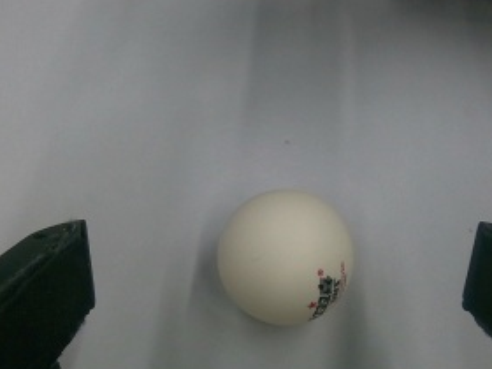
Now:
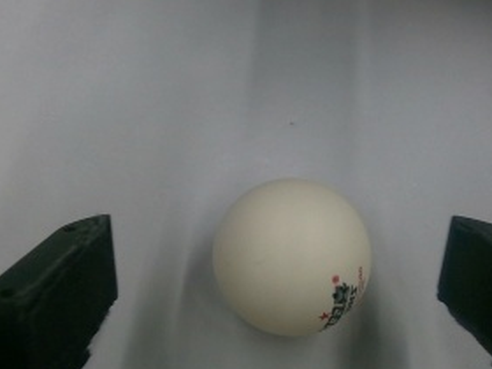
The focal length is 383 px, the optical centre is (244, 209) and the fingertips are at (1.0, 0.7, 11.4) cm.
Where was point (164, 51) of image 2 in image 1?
[170, 78]
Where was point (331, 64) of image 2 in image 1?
[321, 89]
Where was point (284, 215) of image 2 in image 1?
[277, 219]
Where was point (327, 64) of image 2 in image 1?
[318, 89]
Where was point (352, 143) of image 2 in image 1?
[341, 158]
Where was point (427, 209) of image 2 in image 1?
[411, 215]
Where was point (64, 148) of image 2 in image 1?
[80, 164]
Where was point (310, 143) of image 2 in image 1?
[303, 159]
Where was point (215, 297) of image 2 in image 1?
[219, 293]
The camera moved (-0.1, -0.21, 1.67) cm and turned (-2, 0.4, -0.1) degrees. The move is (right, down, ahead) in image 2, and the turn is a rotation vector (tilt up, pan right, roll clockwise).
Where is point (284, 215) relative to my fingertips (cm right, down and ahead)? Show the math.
Same point in image 1: (277, 219)
Lens distortion: small
Corrected for the turn = (277, 219) rotated by (2, -0.4, 0.1) degrees = (274, 206)
Disparity in x = 274 − 284 = -10 px
Pixels from centre = 274 − 244 = 30 px
Depth = (focal length × move right − pixels from centre × move ahead) ÷ disparity = (383 × (-0.1) − 30 × 1.67) ÷ (-10) = (-38.3 − 50.1) ÷ (-10) = -88.4 ÷ (-10) = 8.8 cm
Right of the camera = (x − centre x) × depth ÷ focal length = (284 − 244) × 8.8 ÷ 383 = 0.9 cm
Down from the camera = (y − centre y) × depth ÷ focal length = (215 − 209) × 8.8 ÷ 383 = 0.1 cm
Offset = (right, down, depth) − fingertips = (0.9, 0.1, 8.8) − (1.0, 0.7, 11.4) = (-0.1, -0.6, -2.6) cm
Between the fingers? maybe
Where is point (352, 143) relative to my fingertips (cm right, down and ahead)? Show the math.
Same point in image 1: (341, 158)
Lens distortion: small
Corrected for the turn = (341, 158) rotated by (2, -0.4, 0.1) degrees = (339, 145)
Disparity in x = 339 − 352 = -13 px
Pixels from centre = 339 − 244 = 95 px
Depth = (focal length × move right − pixels from centre × move ahead) ÷ disparity = (383 × (-0.1) − 95 × 1.67) ÷ (-13) = (-38.3 − 158.65) ÷ (-13) = -196.95 ÷ (-13) = 15.1 cm
Right of the camera = (x − centre x) × depth ÷ focal length = (352 − 244) × 15.1 ÷ 383 = 4.3 cm
Down from the camera = (y − centre y) × depth ÷ focal length = (143 − 209) × 15.1 ÷ 383 = -2.6 cm
Offset = (right, down, depth) − fingertips = (4.3, -2.6, 15.1) − (1.0, 0.7, 11.4) = (3.3, -3.3, 3.7) cm
Between the fingers? no
